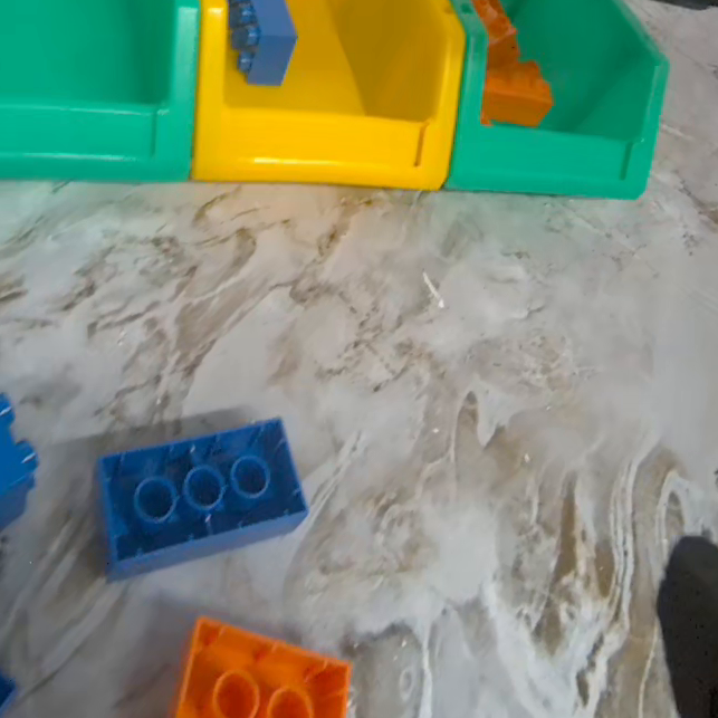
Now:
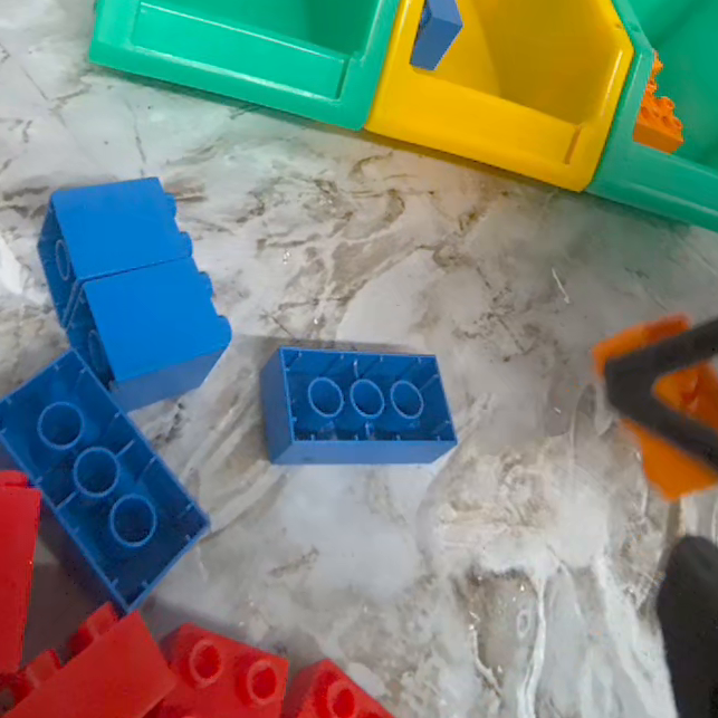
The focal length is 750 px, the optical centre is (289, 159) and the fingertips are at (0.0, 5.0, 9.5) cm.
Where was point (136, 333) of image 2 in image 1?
out of view
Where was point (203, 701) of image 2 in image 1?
out of view
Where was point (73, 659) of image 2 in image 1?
out of view
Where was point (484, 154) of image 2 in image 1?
[328, 174]
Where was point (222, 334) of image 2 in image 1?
[23, 463]
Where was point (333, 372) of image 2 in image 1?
[165, 468]
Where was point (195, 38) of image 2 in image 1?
out of view
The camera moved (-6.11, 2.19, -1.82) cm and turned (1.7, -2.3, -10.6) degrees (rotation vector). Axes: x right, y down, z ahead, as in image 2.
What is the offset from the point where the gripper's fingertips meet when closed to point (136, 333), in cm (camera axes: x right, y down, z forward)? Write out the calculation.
Same point in image 1: out of view, so can't triangulate
Depth ≈ 22.3 cm
Right of the camera ≈ -4.5 cm
Down from the camera ≈ 4.8 cm
Offset = (right, down, depth) − fingertips = (-4.5, 4.8, 22.3) − (0.0, 5.0, 9.5) = (-4.5, -0.2, 12.8) cm
Between the fingers? no
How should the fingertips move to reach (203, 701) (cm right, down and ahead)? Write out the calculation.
Same point in image 1: out of view, so can't triangulate
Depth ≈ 18.6 cm
Right of the camera ≈ -2.1 cm
Down from the camera ≈ 12.6 cm
Offset = (right, down, depth) − fingertips = (-2.1, 12.6, 18.6) − (0.0, 5.0, 9.5) = (-2.1, 7.6, 9.1) cm
Between the fingers? no
